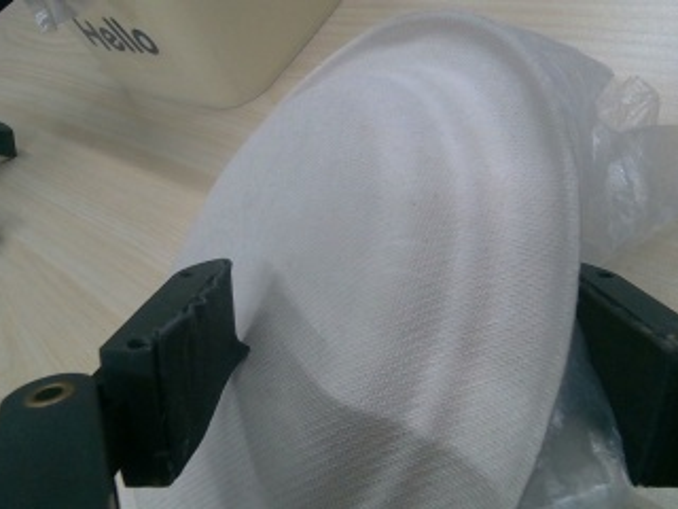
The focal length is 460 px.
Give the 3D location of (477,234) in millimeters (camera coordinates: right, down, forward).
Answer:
(24, -4, 81)

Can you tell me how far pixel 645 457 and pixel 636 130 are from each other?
13.2 cm

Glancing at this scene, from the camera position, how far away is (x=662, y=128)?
162 millimetres

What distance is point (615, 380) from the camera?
7.4cm

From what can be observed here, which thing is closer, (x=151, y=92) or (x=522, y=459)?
(x=522, y=459)

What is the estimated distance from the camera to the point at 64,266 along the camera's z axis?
0.795 feet

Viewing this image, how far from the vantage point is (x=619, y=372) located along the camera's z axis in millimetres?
73

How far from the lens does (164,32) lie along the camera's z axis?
0.226 metres

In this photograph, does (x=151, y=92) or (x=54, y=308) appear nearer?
(x=54, y=308)

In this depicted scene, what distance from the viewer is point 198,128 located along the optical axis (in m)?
0.266

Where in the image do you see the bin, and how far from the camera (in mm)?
[204, 41], 228 mm

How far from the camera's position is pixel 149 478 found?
2.77 inches

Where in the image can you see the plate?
(407, 244)

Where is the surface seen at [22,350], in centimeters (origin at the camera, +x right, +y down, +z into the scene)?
(-15.0, 4.6, 21.9)

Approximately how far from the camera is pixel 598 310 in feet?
0.256

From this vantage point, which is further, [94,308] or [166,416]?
[94,308]

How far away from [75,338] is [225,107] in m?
0.144

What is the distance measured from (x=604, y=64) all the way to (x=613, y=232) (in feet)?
0.297

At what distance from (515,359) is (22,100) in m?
0.432
